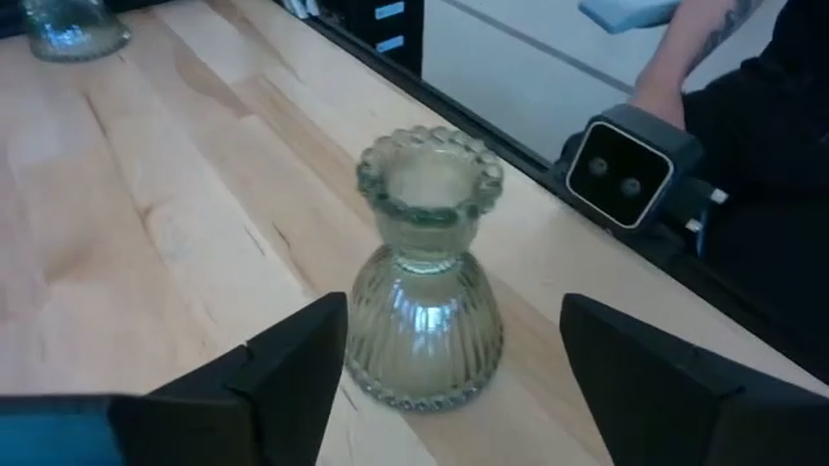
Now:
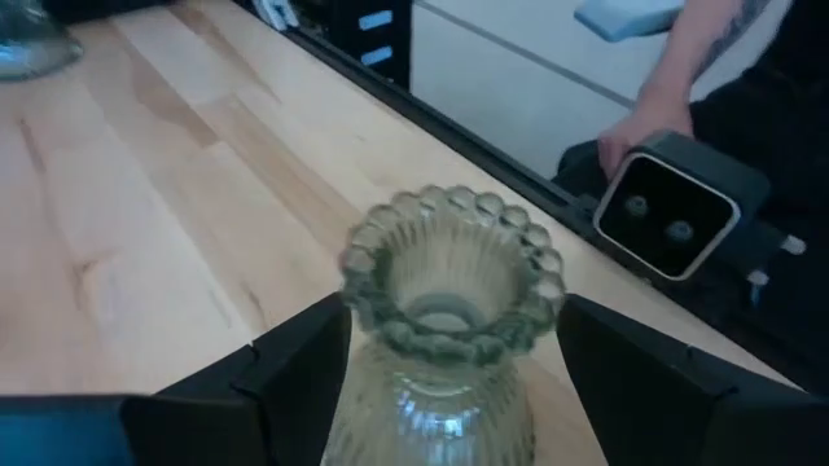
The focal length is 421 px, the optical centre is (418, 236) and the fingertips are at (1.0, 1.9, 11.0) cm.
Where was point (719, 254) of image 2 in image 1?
[662, 205]
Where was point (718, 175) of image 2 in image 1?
[658, 137]
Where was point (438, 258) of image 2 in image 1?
[423, 175]
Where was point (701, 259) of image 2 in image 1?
[647, 209]
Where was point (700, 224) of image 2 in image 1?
[646, 180]
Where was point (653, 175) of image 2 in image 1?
[610, 140]
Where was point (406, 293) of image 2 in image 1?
[399, 194]
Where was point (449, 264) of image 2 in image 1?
[430, 179]
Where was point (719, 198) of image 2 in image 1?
[659, 157]
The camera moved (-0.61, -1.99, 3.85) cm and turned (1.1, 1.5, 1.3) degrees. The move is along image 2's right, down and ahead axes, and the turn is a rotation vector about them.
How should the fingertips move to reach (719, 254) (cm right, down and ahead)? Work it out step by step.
Same point in image 1: (662, 205)
Lens distortion: small
Without the rotation = (662, 205) rotated by (-1.1, -1.5, -1.3) degrees = (647, 208)
Disparity in x = 647 - 719 = -72 px
Pixels from centre = 647 - 418 = 229 px
Depth = (focal length * move right - pixels from centre * move ahead) / disparity = (421 * (-0.61) - 229 * 3.85) / (-72) = (-256.81 - 881.65) / (-72) = -1138.46 / (-72) = 15.8 cm
Right of the camera: about 11.5 cm
Down from the camera: about 0.7 cm
From the fingertips = (right, down, depth) - fingertips = (11.5, 0.7, 15.8) - (1.0, 1.9, 11.0) = (10.5, -1.2, 4.8) cm
Would closing now pinch that exact spot? no
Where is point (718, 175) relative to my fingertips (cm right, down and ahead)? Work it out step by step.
Same point in image 1: (658, 137)
Lens distortion: small
Without the rotation = (658, 137) rotated by (-1.1, -1.5, -1.3) degrees = (640, 142)
Disparity in x = 640 - 718 = -78 px
Pixels from centre = 640 - 418 = 222 px
Depth = (focal length * move right - pixels from centre * move ahead) / disparity = (421 * (-0.61) - 222 * 3.85) / (-78) = (-256.81 - 854.7) / (-78) = -1111.51 / (-78) = 14.3 cm
Right of the camera: about 10.4 cm
Down from the camera: about -2.1 cm
From the fingertips = (right, down, depth) - fingertips = (10.4, -2.1, 14.3) - (1.0, 1.9, 11.0) = (9.4, -4.0, 3.3) cm
Would closing now pinch that exact spot? no
